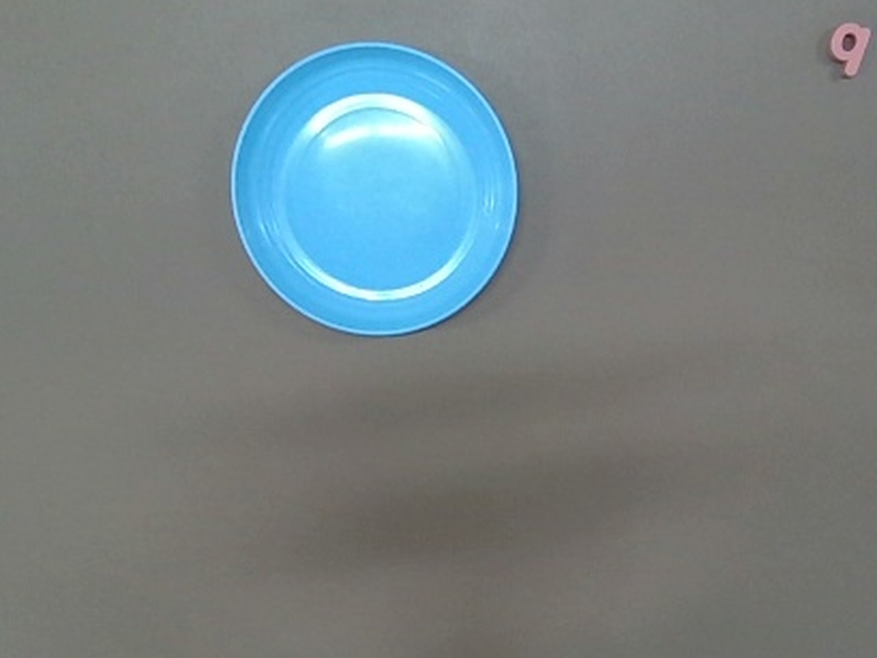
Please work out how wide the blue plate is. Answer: 197 millimetres
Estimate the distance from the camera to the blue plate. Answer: 586 millimetres
